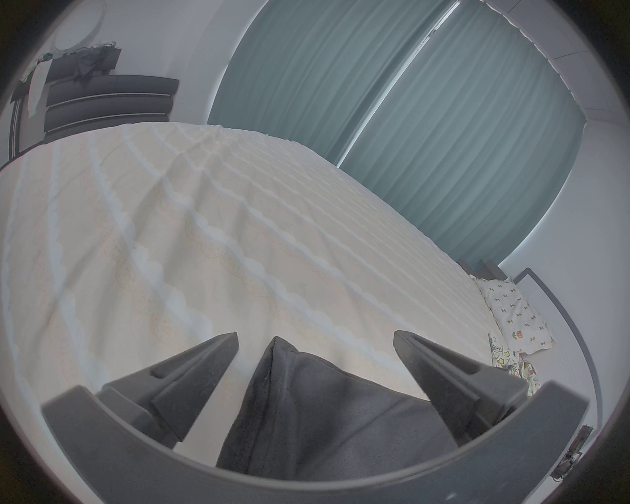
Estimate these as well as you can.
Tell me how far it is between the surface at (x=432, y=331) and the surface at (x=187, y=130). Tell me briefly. Best guess: 0.708 m.
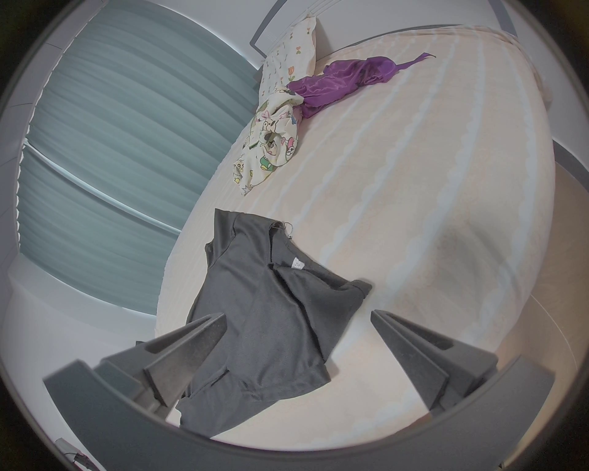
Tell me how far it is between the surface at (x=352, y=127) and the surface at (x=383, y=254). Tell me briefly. Best guess: 0.226 m.
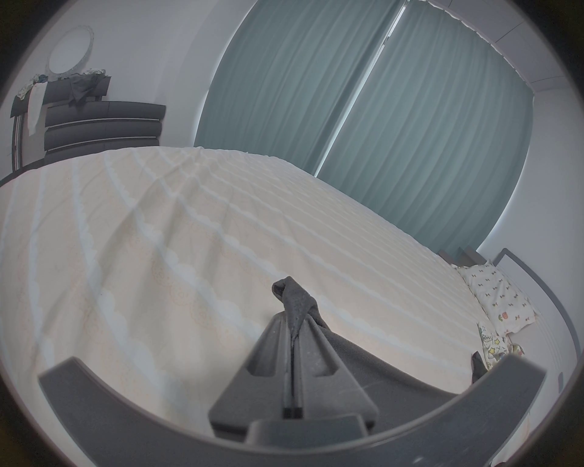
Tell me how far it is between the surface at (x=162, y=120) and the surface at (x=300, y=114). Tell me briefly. Best guess: 1.390 m.
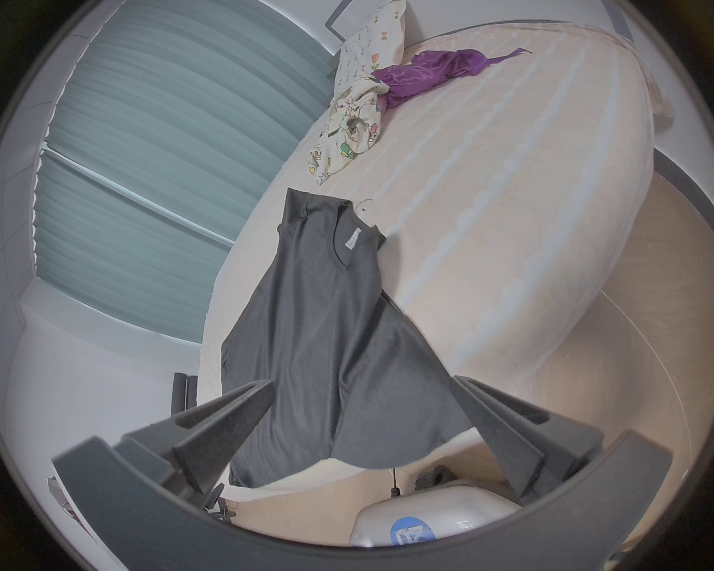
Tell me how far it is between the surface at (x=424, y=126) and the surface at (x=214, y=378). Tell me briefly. Best guess: 0.946 m.
